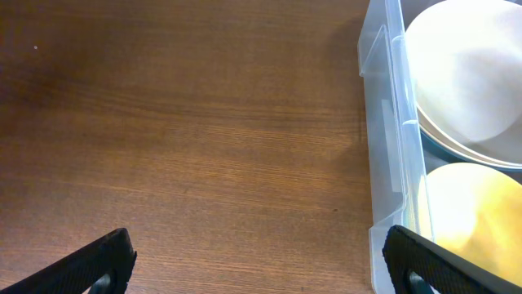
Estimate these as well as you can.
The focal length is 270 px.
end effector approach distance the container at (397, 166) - 11.0 cm.
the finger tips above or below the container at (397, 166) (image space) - Below.
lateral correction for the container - Right: 10.8 cm.
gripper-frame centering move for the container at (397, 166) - Right: 10.8 cm, then down: 3.2 cm.
